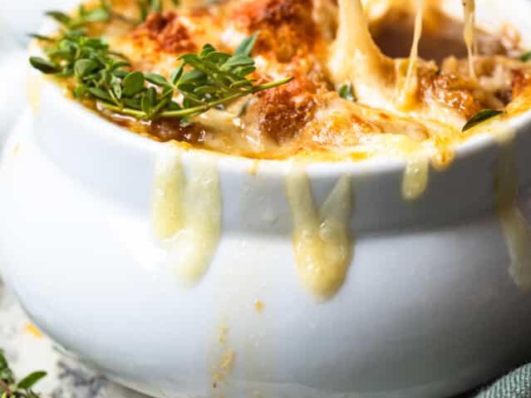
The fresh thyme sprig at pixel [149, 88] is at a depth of 17.2 inches.
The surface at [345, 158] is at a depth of 16.4 inches.
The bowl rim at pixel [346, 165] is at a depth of 16.3 inches.
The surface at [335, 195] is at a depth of 16.4 inches.
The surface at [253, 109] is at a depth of 17.1 inches.
